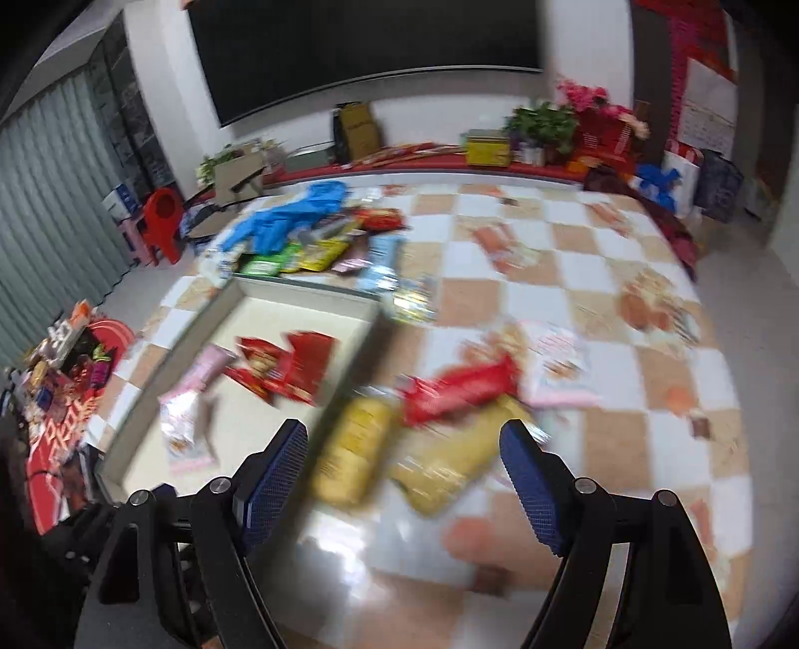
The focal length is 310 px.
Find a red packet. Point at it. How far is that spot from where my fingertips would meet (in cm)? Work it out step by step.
Where the fingertips would meet: pixel (405, 426), depth ≈ 12.9 cm
Red packet: pixel (460, 384), depth ≈ 20.6 cm
Ahead = object depth − fingertip depth = 20.6 − 12.9 = 7.7 cm
Right of the fingertips ≈ 3.8 cm
Down from the fingertips ≈ -0.8 cm
Straight-line distance = √(ahead² + right² + down²) = √(7.7² + 3.8² + (-0.8)²) = 8.6 cm
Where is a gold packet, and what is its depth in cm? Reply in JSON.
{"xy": [460, 460], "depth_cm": 17.6}
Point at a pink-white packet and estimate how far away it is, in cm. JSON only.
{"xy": [559, 365], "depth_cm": 20.2}
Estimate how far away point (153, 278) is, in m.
1.708
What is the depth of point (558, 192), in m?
0.397
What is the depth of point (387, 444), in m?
0.192
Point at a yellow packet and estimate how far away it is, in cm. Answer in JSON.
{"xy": [354, 454], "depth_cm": 18.4}
